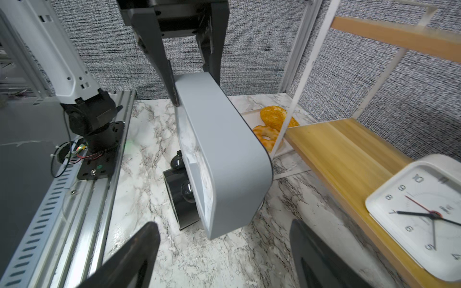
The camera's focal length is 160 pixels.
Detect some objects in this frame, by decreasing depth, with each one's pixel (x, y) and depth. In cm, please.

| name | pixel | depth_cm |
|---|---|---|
| bread | [273, 117] | 57.2 |
| black cylindrical container | [176, 181] | 28.4 |
| wooden shelf rack | [352, 161] | 27.7 |

